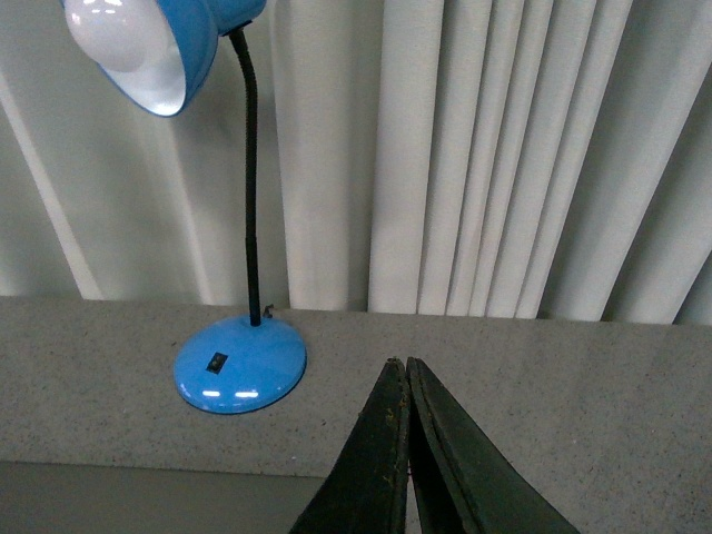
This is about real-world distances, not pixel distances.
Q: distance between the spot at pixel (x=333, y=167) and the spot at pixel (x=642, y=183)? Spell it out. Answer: Twelve inches
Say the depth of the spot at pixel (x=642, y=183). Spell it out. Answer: Eighteen inches
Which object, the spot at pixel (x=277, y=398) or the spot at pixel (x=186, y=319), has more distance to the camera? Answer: The spot at pixel (x=186, y=319)
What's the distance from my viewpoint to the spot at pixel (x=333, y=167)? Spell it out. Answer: Eighteen inches
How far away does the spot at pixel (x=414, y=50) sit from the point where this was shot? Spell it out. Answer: Fifteen inches
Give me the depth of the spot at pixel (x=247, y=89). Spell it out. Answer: Fourteen inches
